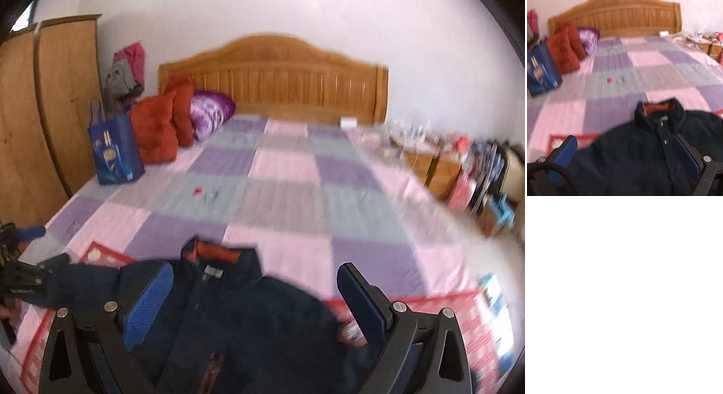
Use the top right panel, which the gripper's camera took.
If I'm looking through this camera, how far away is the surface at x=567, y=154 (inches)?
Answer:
Around 2.7 in.
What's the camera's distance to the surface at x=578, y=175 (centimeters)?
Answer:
18.5 cm.
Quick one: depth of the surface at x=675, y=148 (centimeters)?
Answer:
Roughly 8.5 cm from the viewpoint.
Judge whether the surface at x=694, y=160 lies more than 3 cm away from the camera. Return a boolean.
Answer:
true
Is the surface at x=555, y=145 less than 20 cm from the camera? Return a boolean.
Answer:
false
